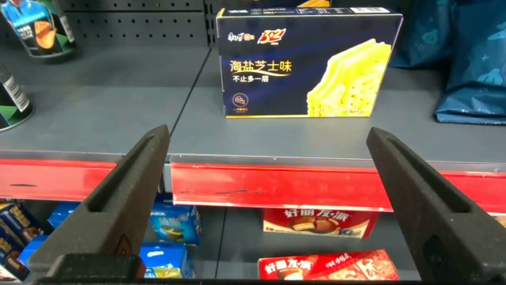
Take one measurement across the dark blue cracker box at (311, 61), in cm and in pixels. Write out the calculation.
Real size ≈ 17.1 cm
Opposite edges: (220, 63), (388, 61)
Size in the image = sqrt((388 - 220)^2 + (63 - 61)^2) = 168 px
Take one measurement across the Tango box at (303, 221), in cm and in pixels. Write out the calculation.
Real size ≈ 25.6 cm
Opposite edges: (263, 219), (374, 225)
Size in the image = sqrt((374 - 263)^2 + (225 - 219)^2) = 111 px
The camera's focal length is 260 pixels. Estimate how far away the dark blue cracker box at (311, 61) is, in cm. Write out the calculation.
Distance from the camera = focal length * real size / size in the image = 260 * 17.1 / 168 = 26.5 cm
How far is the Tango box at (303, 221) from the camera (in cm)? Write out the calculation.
Distance from the camera = focal length * real size / size in the image = 260 * 25.6 / 111 = 60.0 cm
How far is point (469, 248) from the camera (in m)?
0.07
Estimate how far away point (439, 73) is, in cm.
37.7
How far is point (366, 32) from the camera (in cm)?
25.1
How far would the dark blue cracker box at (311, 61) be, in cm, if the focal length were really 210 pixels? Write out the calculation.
Distance from the camera = focal length * real size / size in the image = 210 * 17.1 / 168 = 21.4 cm
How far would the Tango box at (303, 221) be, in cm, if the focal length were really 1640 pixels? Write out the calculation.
Distance from the camera = focal length * real size / size in the image = 1640 * 25.6 / 111 = 378.2 cm
